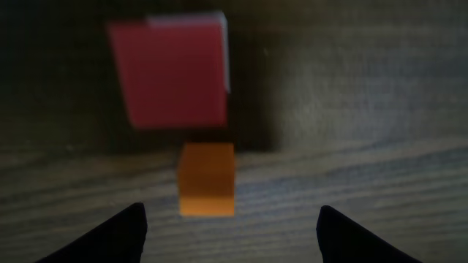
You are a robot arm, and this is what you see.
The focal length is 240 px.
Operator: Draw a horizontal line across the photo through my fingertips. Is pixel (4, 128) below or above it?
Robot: above
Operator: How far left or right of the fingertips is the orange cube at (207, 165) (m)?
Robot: left: 0.011 m
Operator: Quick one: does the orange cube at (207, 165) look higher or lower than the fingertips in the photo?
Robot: higher
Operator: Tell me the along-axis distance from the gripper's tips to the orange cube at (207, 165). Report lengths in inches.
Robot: 0.7 in
